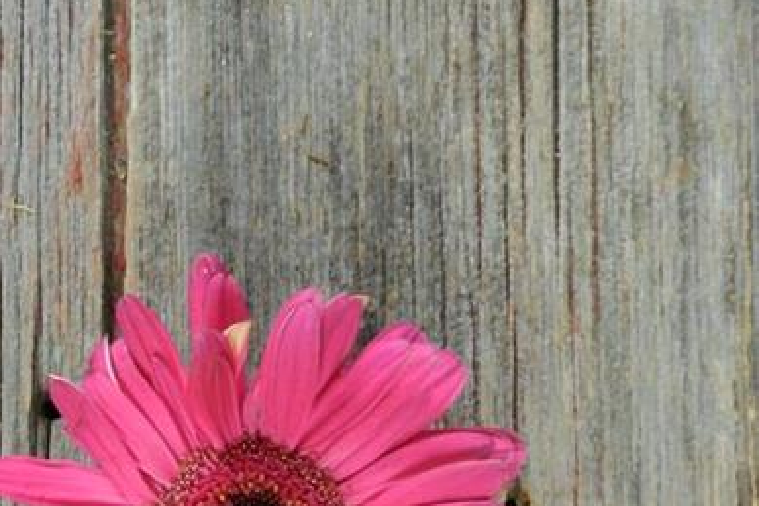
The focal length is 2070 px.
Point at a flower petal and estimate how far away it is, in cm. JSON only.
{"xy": [438, 463], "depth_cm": 35.4}
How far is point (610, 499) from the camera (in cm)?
42.7
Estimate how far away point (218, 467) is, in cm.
35.6
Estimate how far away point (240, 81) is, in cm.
42.7
